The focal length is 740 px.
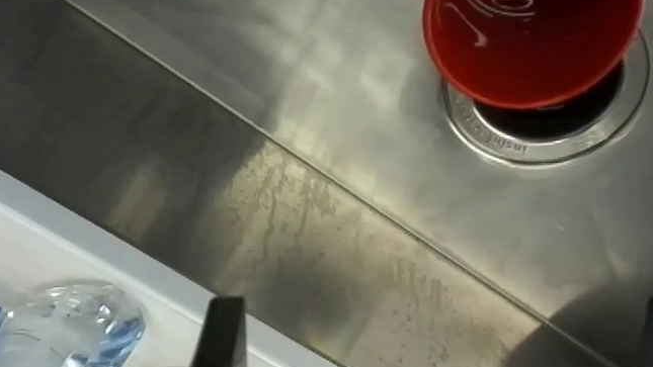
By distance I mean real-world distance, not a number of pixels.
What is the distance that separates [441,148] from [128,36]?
0.212m

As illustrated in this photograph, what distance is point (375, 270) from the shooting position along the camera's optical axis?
1.733 feet

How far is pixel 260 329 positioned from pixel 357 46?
181 mm

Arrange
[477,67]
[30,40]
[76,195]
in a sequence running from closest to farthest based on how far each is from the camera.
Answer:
[477,67] → [76,195] → [30,40]

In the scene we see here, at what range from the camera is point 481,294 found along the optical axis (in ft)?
1.847

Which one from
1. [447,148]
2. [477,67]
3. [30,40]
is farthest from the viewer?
[447,148]

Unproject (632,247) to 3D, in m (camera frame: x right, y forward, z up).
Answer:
(0.212, 0.520, -0.045)

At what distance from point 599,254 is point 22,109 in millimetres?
390

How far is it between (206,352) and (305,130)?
1.228ft

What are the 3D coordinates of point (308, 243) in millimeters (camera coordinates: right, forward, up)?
(-13, 504, -41)

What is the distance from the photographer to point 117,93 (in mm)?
461

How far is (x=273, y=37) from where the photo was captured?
457 millimetres

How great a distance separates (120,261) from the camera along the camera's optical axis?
14.06 inches

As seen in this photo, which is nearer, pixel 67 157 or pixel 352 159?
pixel 67 157

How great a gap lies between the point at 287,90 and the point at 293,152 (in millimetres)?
48

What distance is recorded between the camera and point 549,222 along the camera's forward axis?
51.7 cm

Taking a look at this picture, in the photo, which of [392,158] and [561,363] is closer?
[392,158]

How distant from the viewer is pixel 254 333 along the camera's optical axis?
0.383m

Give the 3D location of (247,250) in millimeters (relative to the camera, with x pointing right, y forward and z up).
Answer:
(-50, 465, -42)

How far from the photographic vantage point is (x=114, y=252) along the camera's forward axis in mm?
358

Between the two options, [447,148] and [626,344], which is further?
[626,344]

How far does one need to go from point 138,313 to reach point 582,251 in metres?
0.320

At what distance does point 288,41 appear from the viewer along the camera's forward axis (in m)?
0.458
